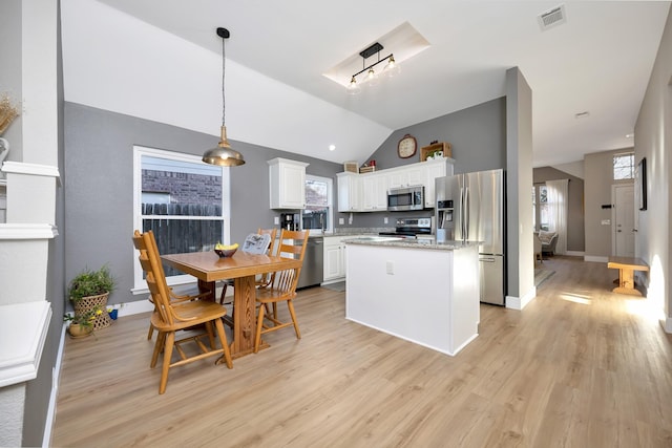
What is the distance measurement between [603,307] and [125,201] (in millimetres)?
6180

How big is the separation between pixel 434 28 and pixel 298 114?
2357 millimetres

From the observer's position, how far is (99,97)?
10.1ft

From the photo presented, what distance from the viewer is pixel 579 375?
6.49 ft

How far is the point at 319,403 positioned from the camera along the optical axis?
169 cm

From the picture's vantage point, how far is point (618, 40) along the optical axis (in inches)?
115

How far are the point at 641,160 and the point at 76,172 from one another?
8273 millimetres

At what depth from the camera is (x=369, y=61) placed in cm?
350

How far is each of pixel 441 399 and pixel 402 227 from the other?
142 inches

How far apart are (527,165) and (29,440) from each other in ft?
16.1

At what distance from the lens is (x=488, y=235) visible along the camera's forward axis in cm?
365

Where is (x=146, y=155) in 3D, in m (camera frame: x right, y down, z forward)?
(-2.50, -0.90, 3.58)

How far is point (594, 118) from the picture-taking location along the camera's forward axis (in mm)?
5012

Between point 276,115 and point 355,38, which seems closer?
point 355,38

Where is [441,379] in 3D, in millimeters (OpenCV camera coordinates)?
(753, 1109, 1938)

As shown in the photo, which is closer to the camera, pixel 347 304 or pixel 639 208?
pixel 347 304

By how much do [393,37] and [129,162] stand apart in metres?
3.48

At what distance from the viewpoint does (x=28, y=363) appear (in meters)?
0.78

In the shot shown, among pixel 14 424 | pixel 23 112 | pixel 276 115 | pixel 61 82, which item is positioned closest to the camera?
pixel 14 424

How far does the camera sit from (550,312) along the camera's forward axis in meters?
3.34

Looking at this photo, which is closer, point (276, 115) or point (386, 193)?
point (276, 115)

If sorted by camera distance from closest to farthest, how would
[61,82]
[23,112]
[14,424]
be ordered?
1. [14,424]
2. [23,112]
3. [61,82]

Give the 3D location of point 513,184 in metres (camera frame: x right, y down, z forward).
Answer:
(2.26, -0.51, 3.45)
